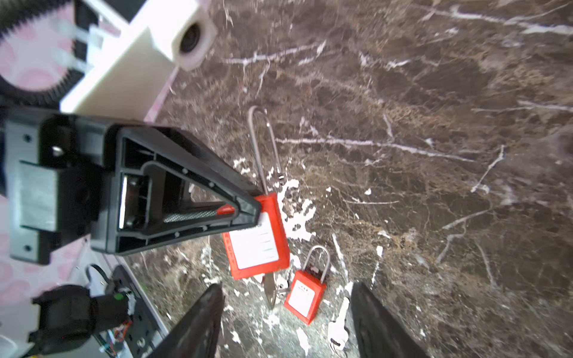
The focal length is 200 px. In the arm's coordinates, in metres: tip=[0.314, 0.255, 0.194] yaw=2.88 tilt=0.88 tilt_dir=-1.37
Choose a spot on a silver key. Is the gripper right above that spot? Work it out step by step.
Silver key: pixel (270, 291)
Going straight down, the gripper lands at: (353, 263)
Error right in the image ~ -0.118 m
Error up in the image ~ -0.038 m
Image right, in the arm's axes = (cos(yaw), sin(yaw)) = (cos(2.88), sin(2.88)) = (-0.966, 0.259)
Image up, in the arm's axes = (-sin(yaw), cos(yaw)) = (-0.259, -0.966)
Move = error right * image right + error up * image up = -0.118 * (-0.966, 0.259) + (-0.038) * (-0.259, -0.966) = (0.124, 0.006) m
Target = tip + move = (0.314, 0.255) + (0.124, 0.006) = (0.438, 0.261) m
Length of the move = sqrt(0.124**2 + 0.006**2) = 0.124 m
Lined up (within 0.02 m)? 0.124 >= 0.02, so no
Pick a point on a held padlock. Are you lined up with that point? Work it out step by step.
Held padlock: pixel (255, 239)
Going straight down, the gripper lands at: (353, 263)
Error right in the image ~ -0.028 m
Error up in the image ~ 0.025 m
Image right, in the arm's axes = (cos(yaw), sin(yaw)) = (cos(2.88), sin(2.88)) = (-0.966, 0.259)
Image up, in the arm's axes = (-sin(yaw), cos(yaw)) = (-0.259, -0.966)
Move = error right * image right + error up * image up = -0.028 * (-0.966, 0.259) + 0.025 * (-0.259, -0.966) = (0.021, -0.031) m
Target = tip + move = (0.314, 0.255) + (0.021, -0.031) = (0.335, 0.224) m
Length of the move = sqrt(0.021**2 + (-0.031)**2) = 0.037 m
Lined up (within 0.02 m)? 0.037 >= 0.02, so no
